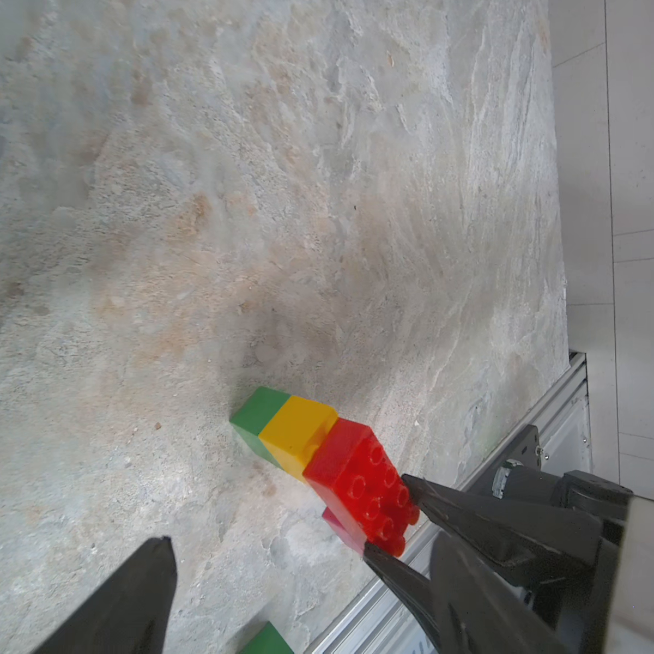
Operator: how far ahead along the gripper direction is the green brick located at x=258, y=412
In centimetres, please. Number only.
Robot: 12.2
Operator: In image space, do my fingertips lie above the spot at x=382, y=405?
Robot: No.
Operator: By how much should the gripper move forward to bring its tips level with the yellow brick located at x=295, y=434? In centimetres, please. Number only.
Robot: 9.1
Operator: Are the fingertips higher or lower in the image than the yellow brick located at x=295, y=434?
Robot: Lower.
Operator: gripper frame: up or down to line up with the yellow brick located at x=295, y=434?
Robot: down
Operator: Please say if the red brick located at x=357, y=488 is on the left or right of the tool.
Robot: right
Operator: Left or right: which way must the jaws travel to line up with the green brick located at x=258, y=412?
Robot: left
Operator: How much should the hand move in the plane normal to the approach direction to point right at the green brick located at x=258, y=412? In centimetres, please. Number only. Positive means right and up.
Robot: -2.8, -5.0
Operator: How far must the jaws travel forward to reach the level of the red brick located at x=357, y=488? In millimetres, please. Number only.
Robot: 60
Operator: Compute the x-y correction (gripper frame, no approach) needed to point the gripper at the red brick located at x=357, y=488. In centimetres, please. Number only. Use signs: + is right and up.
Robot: 2.5, -4.3
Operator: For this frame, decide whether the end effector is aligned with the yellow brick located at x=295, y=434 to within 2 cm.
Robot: No.
